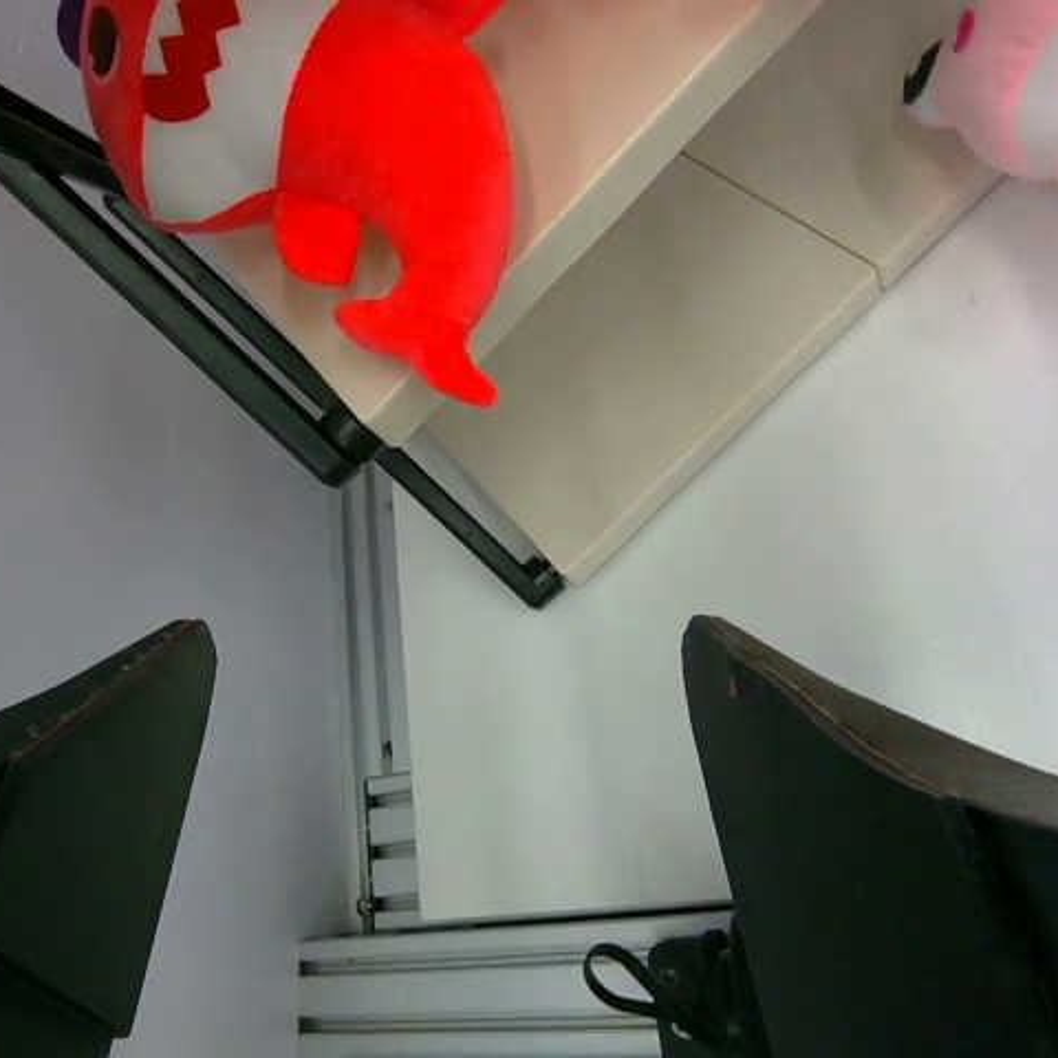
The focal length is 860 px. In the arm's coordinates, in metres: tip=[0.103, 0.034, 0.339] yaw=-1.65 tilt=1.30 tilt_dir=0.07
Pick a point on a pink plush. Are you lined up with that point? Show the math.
Pink plush: at (1032, 76)
Spot straight below the gripper: (767, 795)
Gap right in the image ≈ 0.164 m
Gap up in the image ≈ 0.285 m
Image right, in the arm's axes = (cos(yaw), sin(yaw)) = (cos(-1.65), sin(-1.65)) = (-0.079, -0.997)
Image up, in the arm's axes = (-sin(yaw), cos(yaw)) = (0.997, -0.079)
Move = gap right × image right + gap up × image up = 0.164 × (-0.079, -0.997) + 0.285 × (0.997, -0.079) = (0.271, -0.186) m
Goal = tip + move = (0.103, 0.034) + (0.271, -0.186) = (0.374, -0.152) m
Distance to move = √(0.271² + (-0.186)²) = 0.329 m
Lined up (within 0.02 m)? 0.329 ≥ 0.02, so no
